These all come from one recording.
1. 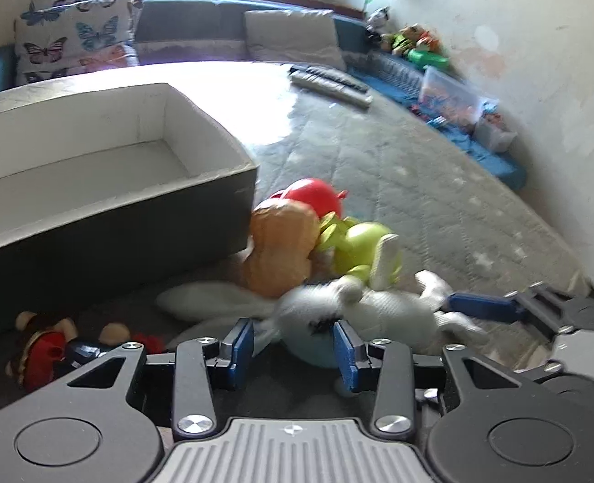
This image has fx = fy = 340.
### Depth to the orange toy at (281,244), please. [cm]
The orange toy at (281,244) sits about 20.1 centimetres away.

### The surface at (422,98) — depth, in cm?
Depth: 174.0 centimetres.

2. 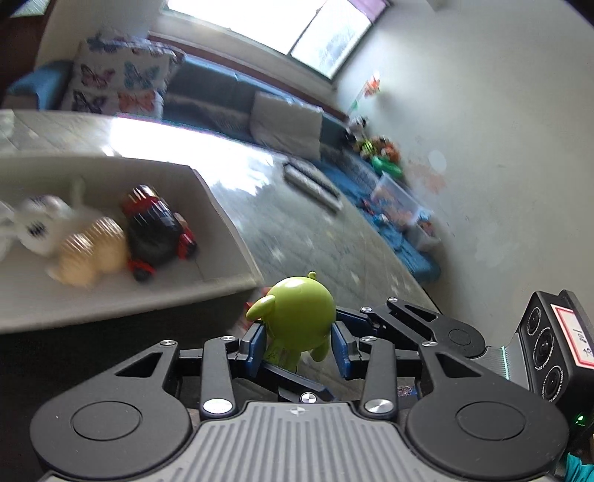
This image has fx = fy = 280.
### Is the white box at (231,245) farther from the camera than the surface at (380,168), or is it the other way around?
The surface at (380,168).

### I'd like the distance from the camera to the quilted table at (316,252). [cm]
Approximately 44.5 centimetres.

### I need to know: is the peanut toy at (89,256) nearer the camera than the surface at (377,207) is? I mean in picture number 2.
Yes

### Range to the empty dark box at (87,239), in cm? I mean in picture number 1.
15.8 centimetres or so.

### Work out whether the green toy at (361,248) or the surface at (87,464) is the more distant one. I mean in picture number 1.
The green toy at (361,248) is the more distant one.

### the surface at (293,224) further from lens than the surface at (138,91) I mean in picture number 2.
No

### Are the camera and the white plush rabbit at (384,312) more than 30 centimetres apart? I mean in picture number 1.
No

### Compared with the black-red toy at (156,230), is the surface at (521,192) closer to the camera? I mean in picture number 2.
No

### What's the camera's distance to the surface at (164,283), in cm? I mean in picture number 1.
Around 21.3 centimetres.

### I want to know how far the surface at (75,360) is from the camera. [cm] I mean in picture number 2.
About 13.9 centimetres.

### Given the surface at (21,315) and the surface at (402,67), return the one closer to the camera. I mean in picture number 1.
The surface at (21,315), by the look of it.

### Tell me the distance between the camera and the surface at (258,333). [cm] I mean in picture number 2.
Somewhere near 12.3 centimetres.

